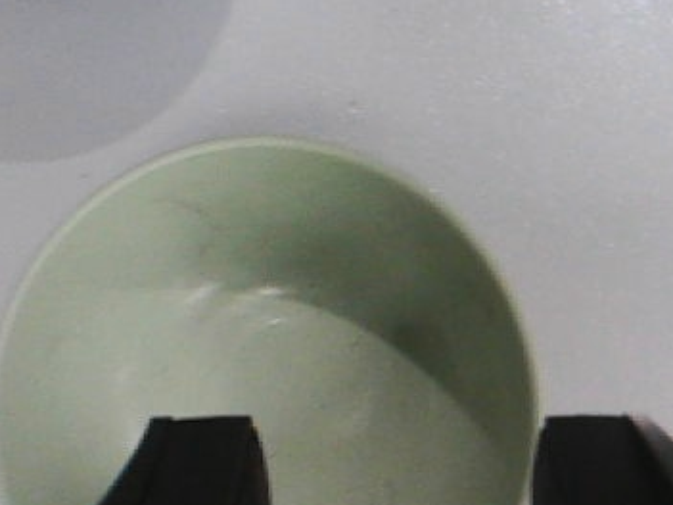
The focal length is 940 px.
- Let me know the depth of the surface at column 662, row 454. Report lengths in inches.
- 3.8 in.
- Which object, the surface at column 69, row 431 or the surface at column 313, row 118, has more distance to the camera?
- The surface at column 313, row 118.
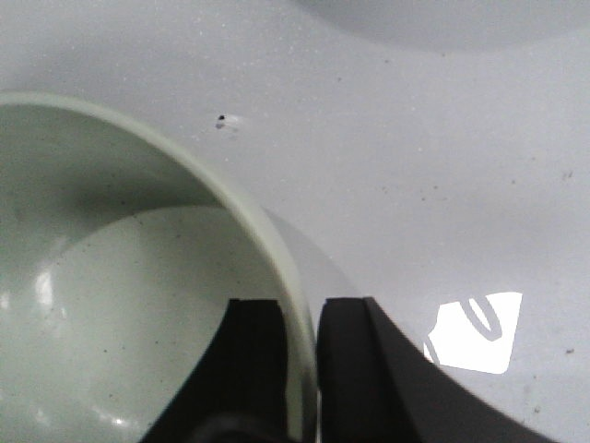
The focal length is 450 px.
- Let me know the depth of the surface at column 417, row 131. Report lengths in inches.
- 5.7 in.
